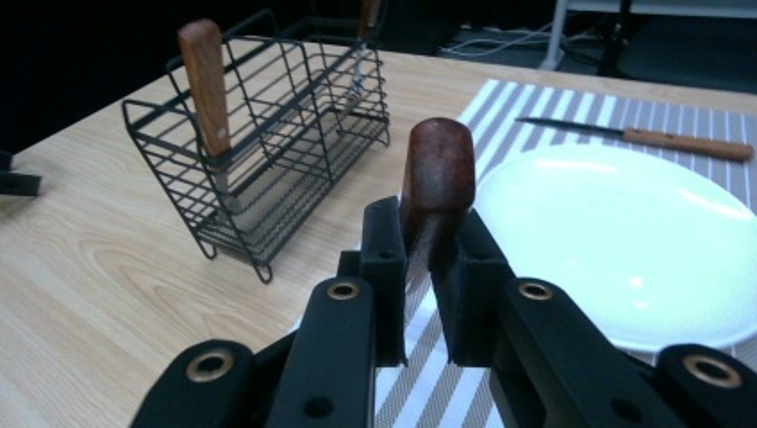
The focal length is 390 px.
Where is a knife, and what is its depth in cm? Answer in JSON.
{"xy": [727, 150], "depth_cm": 34.4}
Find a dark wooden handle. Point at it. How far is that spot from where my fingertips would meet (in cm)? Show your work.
Where the fingertips would meet: pixel (408, 236), depth ≈ 11.2 cm
Dark wooden handle: pixel (199, 32), depth ≈ 15.9 cm
Forward = object depth - fingertip depth = 15.9 - 11.2 = 4.7 cm
Right of the fingertips ≈ -8.2 cm
Down from the fingertips ≈ -8.1 cm
Distance = √(forward² + right² + down²) = √(4.7² + (-8.2)² + (-8.1)²) = 12.4 cm
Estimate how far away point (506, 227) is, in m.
0.31
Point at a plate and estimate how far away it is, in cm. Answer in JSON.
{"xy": [613, 225], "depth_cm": 30.5}
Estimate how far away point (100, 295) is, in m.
0.32
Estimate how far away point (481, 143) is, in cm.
40.8
